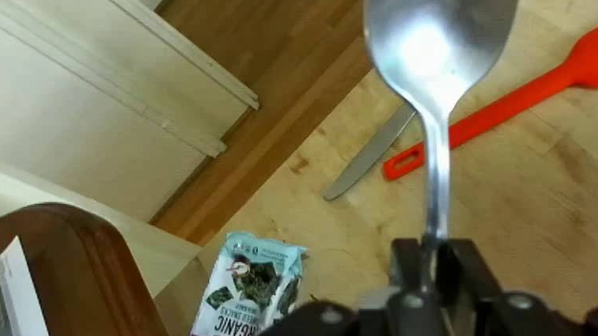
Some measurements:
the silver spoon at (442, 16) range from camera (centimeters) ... 16
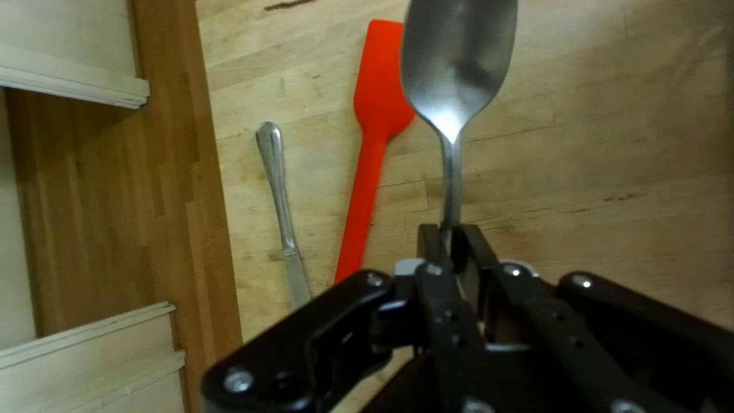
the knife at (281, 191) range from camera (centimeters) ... 38
